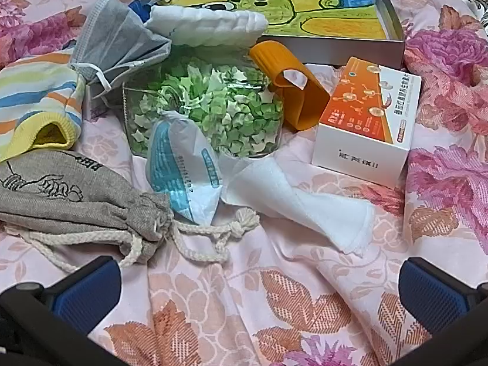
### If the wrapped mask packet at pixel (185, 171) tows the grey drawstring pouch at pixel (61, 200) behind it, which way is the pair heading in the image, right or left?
right

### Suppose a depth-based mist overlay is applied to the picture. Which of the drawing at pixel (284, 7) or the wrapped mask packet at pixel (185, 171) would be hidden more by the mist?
the drawing

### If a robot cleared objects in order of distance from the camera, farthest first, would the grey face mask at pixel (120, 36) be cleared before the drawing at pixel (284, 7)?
no

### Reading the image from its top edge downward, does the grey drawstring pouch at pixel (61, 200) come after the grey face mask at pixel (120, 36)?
yes

